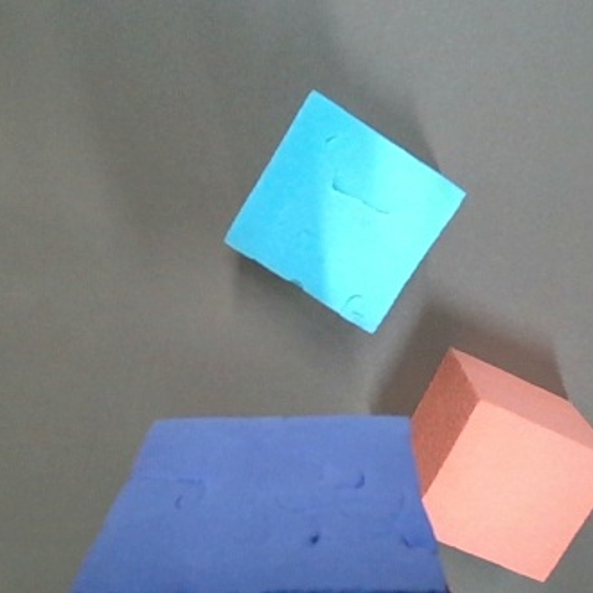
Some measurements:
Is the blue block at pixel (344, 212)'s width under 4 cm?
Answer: no
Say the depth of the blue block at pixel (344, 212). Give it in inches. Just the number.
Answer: 9.2
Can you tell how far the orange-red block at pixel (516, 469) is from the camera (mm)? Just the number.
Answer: 259
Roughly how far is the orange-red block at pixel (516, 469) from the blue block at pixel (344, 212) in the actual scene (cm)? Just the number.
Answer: 11.5
